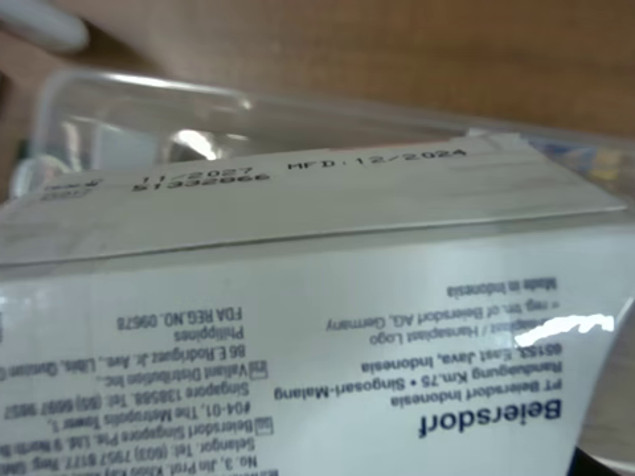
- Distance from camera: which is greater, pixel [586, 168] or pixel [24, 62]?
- Pixel [24, 62].
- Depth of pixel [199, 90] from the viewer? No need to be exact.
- About 296 mm from the camera.
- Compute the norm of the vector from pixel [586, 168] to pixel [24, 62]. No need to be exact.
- I'd say 395 mm.
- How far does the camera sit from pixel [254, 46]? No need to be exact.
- Approximately 286 mm.
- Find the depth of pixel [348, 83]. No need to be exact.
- About 273 mm from the camera.
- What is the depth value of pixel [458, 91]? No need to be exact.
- 259 mm.
